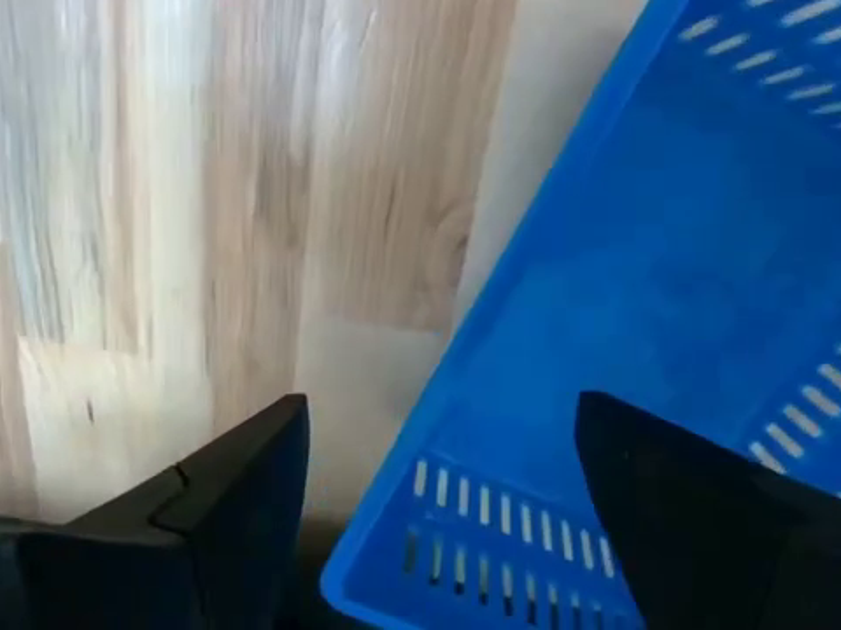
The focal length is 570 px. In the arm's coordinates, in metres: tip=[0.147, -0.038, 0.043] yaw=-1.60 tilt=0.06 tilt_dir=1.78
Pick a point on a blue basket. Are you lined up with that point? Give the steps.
Blue basket: at (717, 286)
Going straight down, the gripper lands at: (436, 317)
Error right in the image ≈ 0.076 m
Error up in the image ≈ 0.011 m
Image right, in the arm's axes = (cos(yaw), sin(yaw)) = (cos(-1.60), sin(-1.60)) = (-0.029, -1.000)
Image up, in the arm's axes = (-sin(yaw), cos(yaw)) = (1.000, -0.029)
Move = error right · image right + error up · image up = 0.076 · (-0.029, -1.000) + 0.011 · (1.000, -0.029) = (0.009, -0.076) m
Goal = tip + move = (0.147, -0.038) + (0.009, -0.076) = (0.156, -0.114) m
Distance to move = √(0.009² + (-0.076)²) = 0.077 m
Lined up (within 0.02 m)? 0.077 ≥ 0.02, so no
